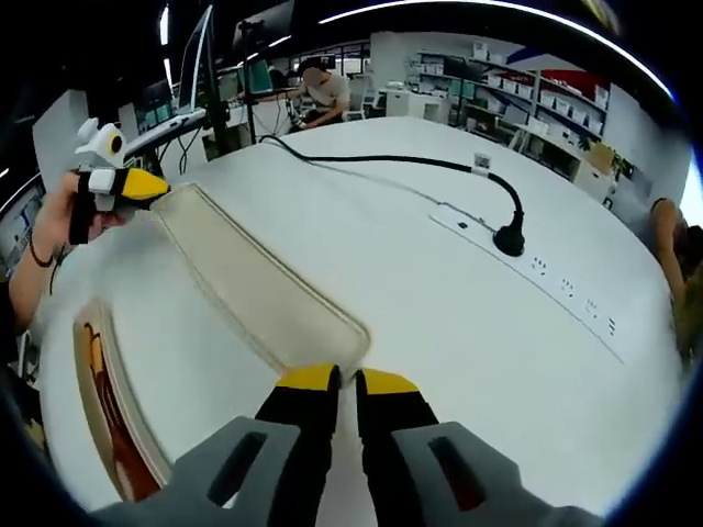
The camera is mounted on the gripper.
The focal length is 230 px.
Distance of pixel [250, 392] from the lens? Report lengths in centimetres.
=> Maybe 11.1 cm.
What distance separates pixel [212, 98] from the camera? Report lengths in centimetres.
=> That's 39.6 cm.
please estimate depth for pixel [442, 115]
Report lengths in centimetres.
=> It's about 286.6 cm away.
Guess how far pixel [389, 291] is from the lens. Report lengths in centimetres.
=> About 16.4 cm from the camera.
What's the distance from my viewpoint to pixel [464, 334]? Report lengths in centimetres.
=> I'd say 13.6 cm.
